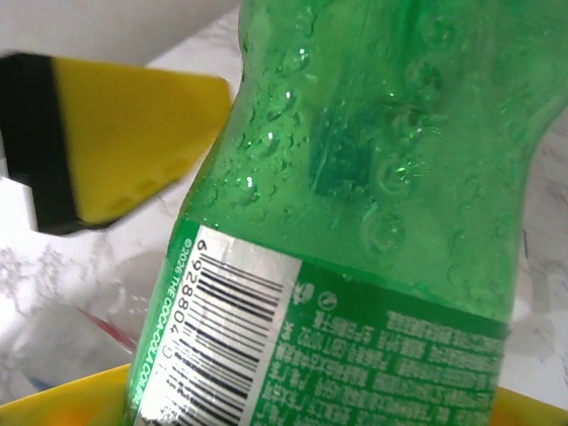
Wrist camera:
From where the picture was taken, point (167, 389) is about 5.9 cm away.
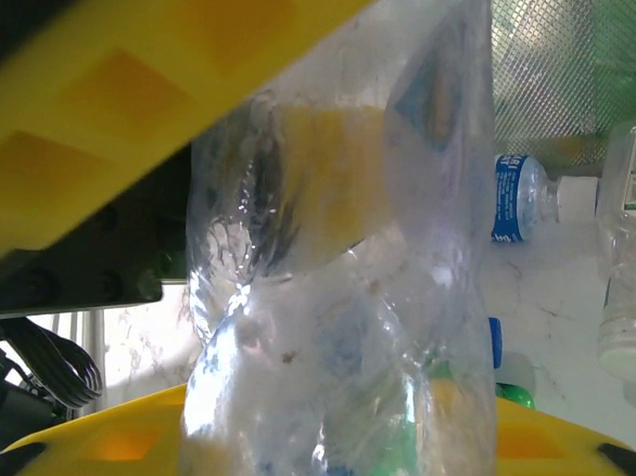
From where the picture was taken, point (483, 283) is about 30.8 cm away.
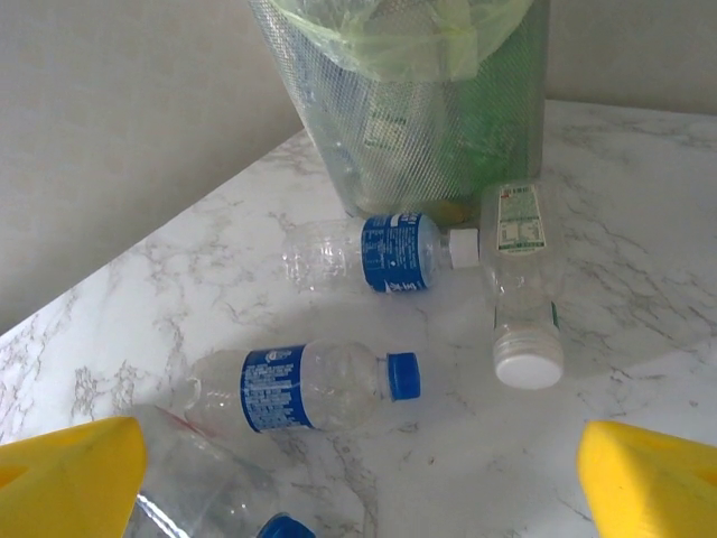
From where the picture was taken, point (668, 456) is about 7.3 cm away.
